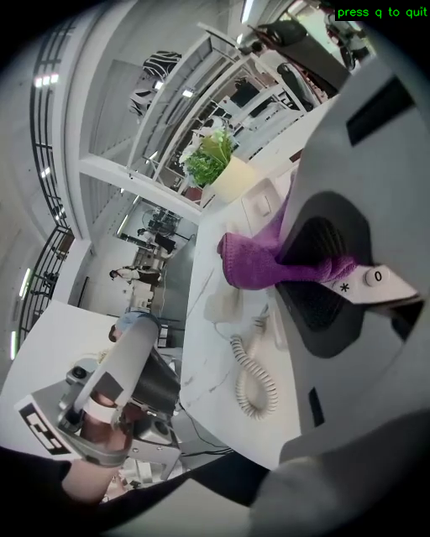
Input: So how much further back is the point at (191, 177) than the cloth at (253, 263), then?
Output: 0.21 meters.
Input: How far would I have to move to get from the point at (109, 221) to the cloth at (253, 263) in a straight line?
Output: 5.45 meters.
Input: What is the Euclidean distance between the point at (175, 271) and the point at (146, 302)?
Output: 1.78 meters.
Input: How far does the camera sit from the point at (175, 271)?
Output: 3.32 meters.
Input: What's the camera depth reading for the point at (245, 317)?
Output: 0.19 meters.
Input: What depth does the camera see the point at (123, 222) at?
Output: 3.95 meters.
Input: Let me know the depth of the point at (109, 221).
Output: 3.66 meters.
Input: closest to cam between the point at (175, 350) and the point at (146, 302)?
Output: The point at (175, 350).
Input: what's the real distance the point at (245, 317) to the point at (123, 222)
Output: 5.36 meters.
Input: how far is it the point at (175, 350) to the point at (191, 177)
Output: 1.93 meters.
